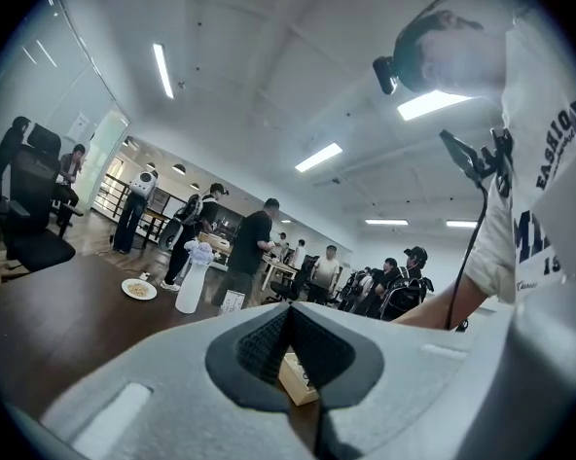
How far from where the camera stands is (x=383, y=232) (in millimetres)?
4442

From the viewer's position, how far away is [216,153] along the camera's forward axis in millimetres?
3192

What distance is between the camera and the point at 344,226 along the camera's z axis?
5082 mm

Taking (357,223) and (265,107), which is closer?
(265,107)

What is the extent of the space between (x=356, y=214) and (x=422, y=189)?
97.14 inches

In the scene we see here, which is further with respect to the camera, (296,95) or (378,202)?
(378,202)

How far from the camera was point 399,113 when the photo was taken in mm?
1514

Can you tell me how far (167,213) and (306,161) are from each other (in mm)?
2747

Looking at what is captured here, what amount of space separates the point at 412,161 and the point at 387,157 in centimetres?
46.8

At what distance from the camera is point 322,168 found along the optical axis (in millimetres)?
3603

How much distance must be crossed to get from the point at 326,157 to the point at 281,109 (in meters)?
1.506

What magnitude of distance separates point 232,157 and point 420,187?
4.408 metres

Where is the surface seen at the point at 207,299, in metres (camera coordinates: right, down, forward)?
(-1.229, 1.051, 1.967)

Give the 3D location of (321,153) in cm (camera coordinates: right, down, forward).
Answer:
(52.8, -122.7, 214.9)

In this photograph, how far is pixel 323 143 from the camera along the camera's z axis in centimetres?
287.3

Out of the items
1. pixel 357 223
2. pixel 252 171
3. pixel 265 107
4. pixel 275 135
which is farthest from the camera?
pixel 357 223

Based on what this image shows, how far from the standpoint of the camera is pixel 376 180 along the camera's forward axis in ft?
9.874

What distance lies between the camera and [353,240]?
5290 millimetres

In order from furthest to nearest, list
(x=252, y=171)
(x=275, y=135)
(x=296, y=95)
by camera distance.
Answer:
(x=252, y=171) > (x=275, y=135) > (x=296, y=95)

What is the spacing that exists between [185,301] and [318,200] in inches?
175.02

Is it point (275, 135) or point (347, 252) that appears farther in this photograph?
point (347, 252)

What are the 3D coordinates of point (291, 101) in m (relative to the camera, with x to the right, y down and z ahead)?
(0.049, -2.416, 2.246)

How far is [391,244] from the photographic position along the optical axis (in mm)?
4067
